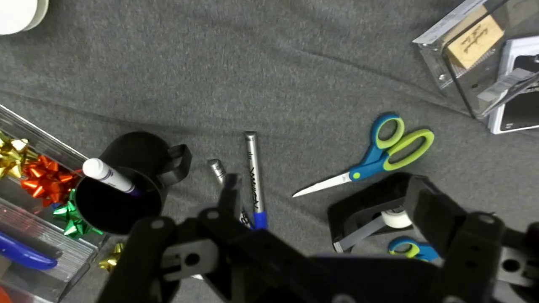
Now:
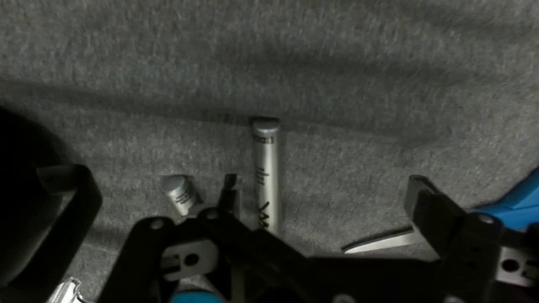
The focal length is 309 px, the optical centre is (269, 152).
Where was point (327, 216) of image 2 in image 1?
[281, 177]
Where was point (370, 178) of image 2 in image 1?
[296, 156]
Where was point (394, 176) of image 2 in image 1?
[307, 154]
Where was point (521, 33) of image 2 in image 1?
[339, 94]
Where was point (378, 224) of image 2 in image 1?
[306, 179]
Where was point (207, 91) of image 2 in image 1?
[226, 123]
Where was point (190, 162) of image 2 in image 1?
[218, 153]
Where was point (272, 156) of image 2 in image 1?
[253, 147]
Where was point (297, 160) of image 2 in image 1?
[264, 149]
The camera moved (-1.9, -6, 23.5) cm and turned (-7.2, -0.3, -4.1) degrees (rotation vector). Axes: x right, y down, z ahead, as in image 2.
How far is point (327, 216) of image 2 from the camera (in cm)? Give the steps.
Same point in image 1: (281, 177)
Lens distortion: small
Without the rotation = (281, 177) rotated by (7.2, 0.3, 4.1) degrees = (282, 139)
Disparity in y = 139 − 216 = -77 px
Pixels from centre = 139 − 152 = -13 px
Depth = (focal length × move down − pixels from centre × move ahead) ÷ disparity = (309 × (-6) − (-13) × 23.5) ÷ (-77) = (-1854 − (-305.5)) ÷ (-77) = -1548.5 ÷ (-77) = 20.1 cm
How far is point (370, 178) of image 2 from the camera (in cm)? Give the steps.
Same point in image 1: (296, 156)
Lens distortion: small
Without the rotation = (296, 156) rotated by (7.2, 0.3, 4.1) degrees = (299, 119)
Disparity in x = 299 − 370 = -71 px
Pixels from centre = 299 − 269 = 30 px
Depth = (focal length × move right − pixels from centre × move ahead) ÷ disparity = (309 × (-1.9) − 30 × 23.5) ÷ (-71) = (-587.1 − 705) ÷ (-71) = -1292.1 ÷ (-71) = 18.2 cm
